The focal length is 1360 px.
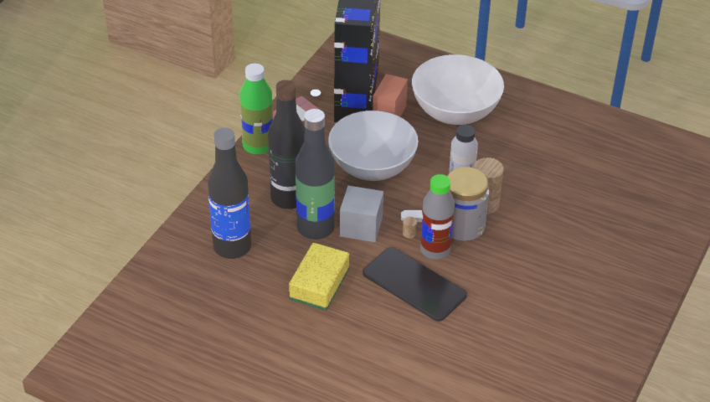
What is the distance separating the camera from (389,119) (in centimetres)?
228.6

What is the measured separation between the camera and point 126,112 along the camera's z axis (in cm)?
371.0

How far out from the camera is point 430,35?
13.040 ft

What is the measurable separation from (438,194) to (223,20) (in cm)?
183.5

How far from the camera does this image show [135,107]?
3.726 metres

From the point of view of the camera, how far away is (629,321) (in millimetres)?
2034

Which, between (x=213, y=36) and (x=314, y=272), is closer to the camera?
(x=314, y=272)

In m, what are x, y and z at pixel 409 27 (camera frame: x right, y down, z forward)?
(0.159, -0.511, 4.002)

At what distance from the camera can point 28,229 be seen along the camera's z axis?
338.7 cm

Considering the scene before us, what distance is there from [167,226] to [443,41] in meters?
1.941

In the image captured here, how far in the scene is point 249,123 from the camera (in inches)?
88.43

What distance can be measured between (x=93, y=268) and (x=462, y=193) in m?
1.463

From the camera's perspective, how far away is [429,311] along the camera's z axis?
2.031 meters

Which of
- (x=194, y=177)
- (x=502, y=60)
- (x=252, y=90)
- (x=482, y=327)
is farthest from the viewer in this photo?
(x=502, y=60)

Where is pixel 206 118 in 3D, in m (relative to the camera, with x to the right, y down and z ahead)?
(-0.404, -0.224, 3.697)

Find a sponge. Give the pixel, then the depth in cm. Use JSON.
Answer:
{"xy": [319, 276], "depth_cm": 204.1}

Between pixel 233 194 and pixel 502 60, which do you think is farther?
pixel 502 60

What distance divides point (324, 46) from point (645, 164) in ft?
2.057
